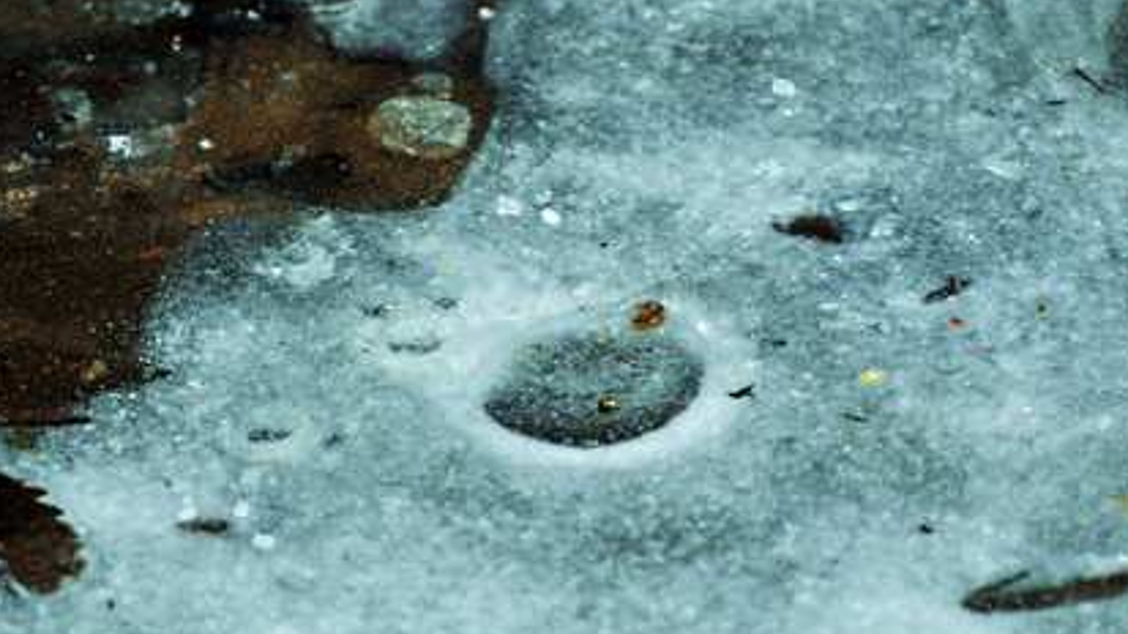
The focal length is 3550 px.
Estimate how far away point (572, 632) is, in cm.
63.7
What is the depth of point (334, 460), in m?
0.660
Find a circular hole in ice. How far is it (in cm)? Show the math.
Pixel: (596, 386)
Edges: (487, 403), (703, 367)
Apparent span = √((703 - 487)² + (403 - 367)²) = 219 px
Physical span ≈ 4.1 cm
Distance = focal length · physical span / apparent span = 3550 · 4.1 / 219 = 66.5 cm
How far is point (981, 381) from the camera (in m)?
0.667
